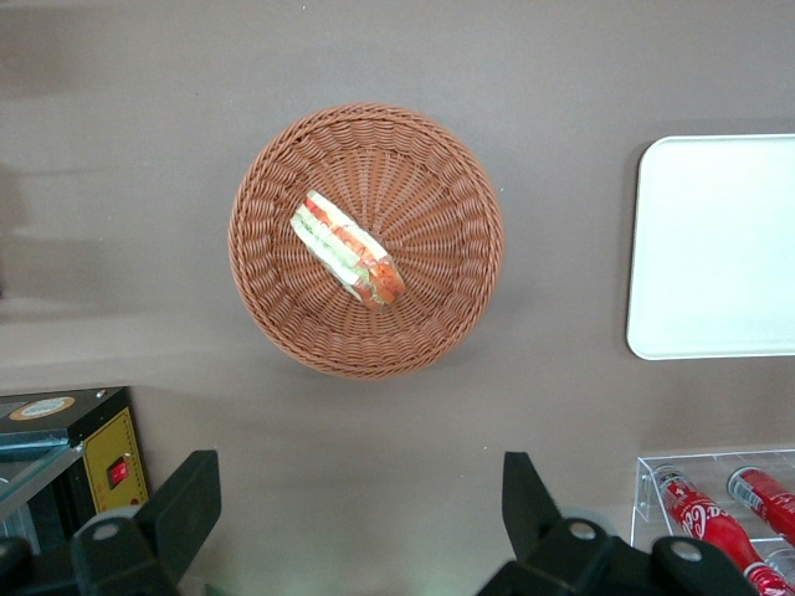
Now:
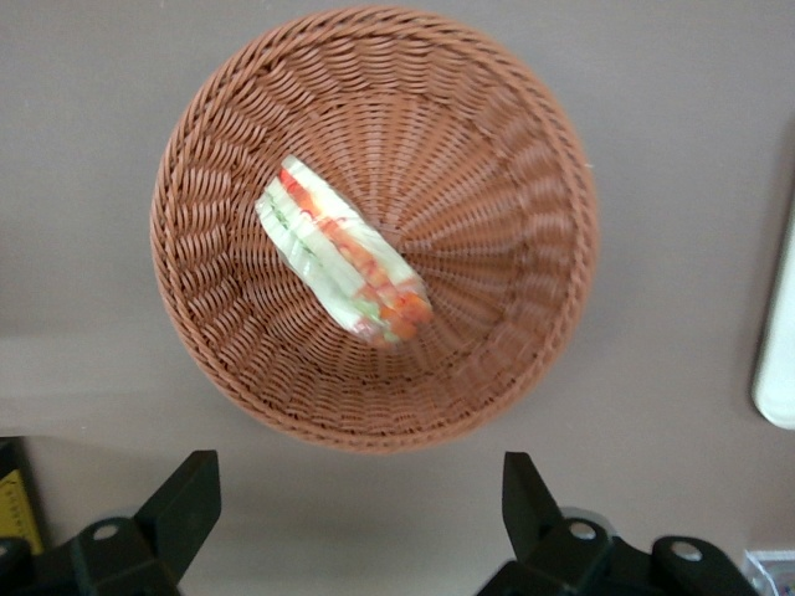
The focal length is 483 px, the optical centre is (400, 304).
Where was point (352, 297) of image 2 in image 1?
[353, 267]
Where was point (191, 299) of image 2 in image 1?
[252, 281]
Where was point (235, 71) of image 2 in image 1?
[280, 142]
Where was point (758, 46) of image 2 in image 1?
[598, 114]
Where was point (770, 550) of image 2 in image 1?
[655, 455]
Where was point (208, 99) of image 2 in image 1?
[264, 159]
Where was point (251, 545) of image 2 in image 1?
[286, 463]
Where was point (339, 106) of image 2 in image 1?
[341, 158]
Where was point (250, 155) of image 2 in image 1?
[286, 190]
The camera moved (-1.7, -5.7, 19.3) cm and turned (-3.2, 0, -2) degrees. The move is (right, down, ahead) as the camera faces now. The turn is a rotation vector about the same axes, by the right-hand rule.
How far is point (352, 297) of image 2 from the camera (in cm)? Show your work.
Match in image 1: (353, 267)
Lens distortion: small
Corrected for the turn = (353, 267) rotated by (3.2, 0, 2) degrees = (355, 238)
Shift in y = 238 - 297 = -59 px
Pixels from centre = 238 - 304 = -66 px
Depth = (focal length × move down - pixels from centre × move ahead) / shift = (483 × (-5.7) - (-66) × 19.3) / (-59) = (-2753.1 - (-1273.8)) / (-59) = -1479.3 / (-59) = 25.1 cm
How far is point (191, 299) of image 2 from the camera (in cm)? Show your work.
Match in image 1: (252, 281)
Lens distortion: small
Corrected for the turn = (252, 281) rotated by (3.2, 0, 2) degrees = (253, 249)
Shift in x = 253 - 191 = 62 px
Pixels from centre = 253 - 400 = -147 px
Depth = (focal length × move right - pixels from centre × move ahead) / shift = (483 × (-1.7) - (-147) × 19.3) / 62 = (-821.1 - (-2837.1)) / 62 = 2016 / 62 = 32.5 cm
